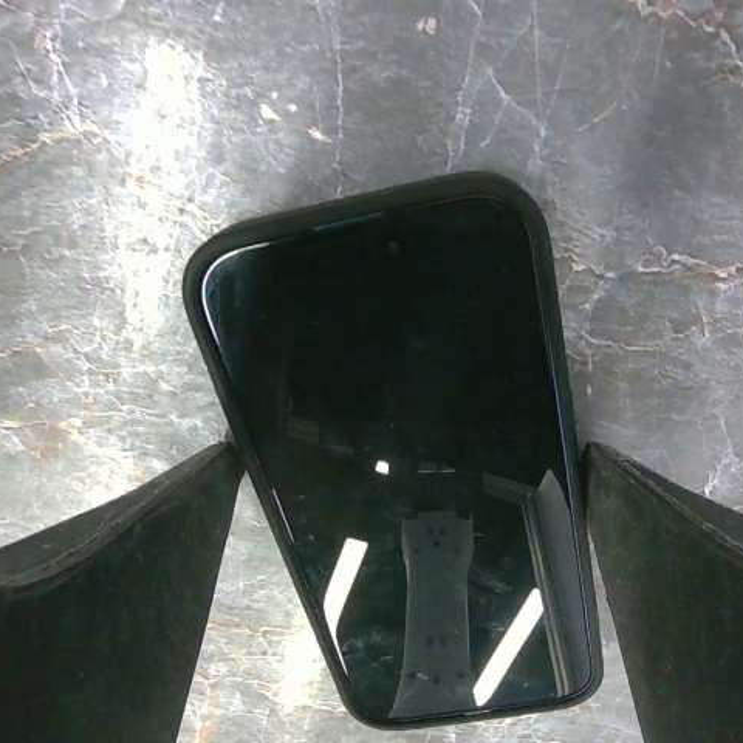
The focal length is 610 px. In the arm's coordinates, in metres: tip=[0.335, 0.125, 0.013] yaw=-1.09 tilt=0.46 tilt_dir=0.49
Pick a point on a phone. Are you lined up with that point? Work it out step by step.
Phone: at (378, 332)
Spot straight below the gripper: (407, 457)
Offset right in the image ≈ -0.006 m
Offset up in the image ≈ 0.035 m
Image right, in the arm's axes = (cos(yaw), sin(yaw)) = (cos(-1.09), sin(-1.09)) = (0.462, -0.887)
Image up, in the arm's axes = (-sin(yaw), cos(yaw)) = (0.887, 0.462)
Move = offset right × image right + offset up × image up = -0.006 × (0.462, -0.887) + 0.035 × (0.887, 0.462) = (0.028, 0.021) m
New position = tip + move = (0.335, 0.125) + (0.028, 0.021) = (0.363, 0.146) m
Length of the move = √(0.028² + 0.021²) = 0.035 m
Lined up (within 0.02 m)? 0.035 ≥ 0.02, so no
